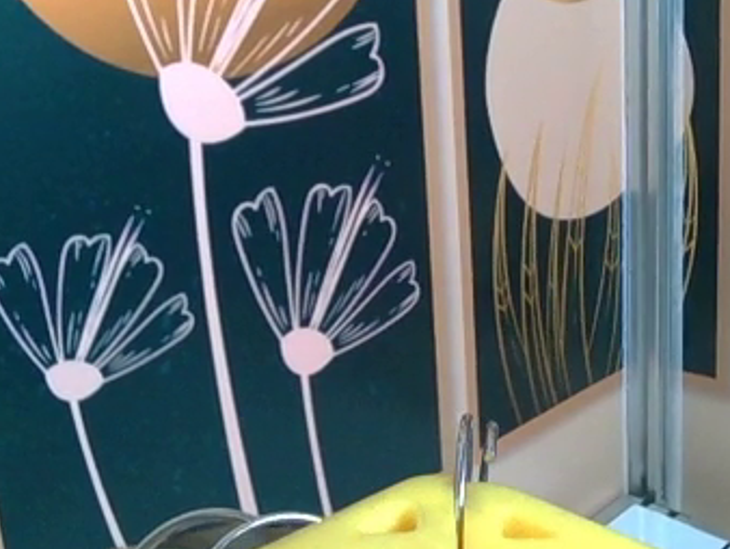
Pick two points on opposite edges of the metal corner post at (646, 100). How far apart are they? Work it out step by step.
Real size ~ 4.8 cm
Edge pixels: (627, 100), (681, 100)
Apparent size = 681 - 627 = 54 px
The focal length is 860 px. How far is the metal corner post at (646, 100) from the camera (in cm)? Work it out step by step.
Distance from the camera = focal length * real size / apparent size = 860 * 4.8 / 54 = 76.4 cm
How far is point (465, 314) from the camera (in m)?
0.651
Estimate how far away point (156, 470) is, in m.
0.476
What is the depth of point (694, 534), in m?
0.744
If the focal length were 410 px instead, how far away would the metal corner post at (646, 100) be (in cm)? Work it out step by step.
Distance from the camera = focal length * real size / apparent size = 410 * 4.8 / 54 = 36.4 cm
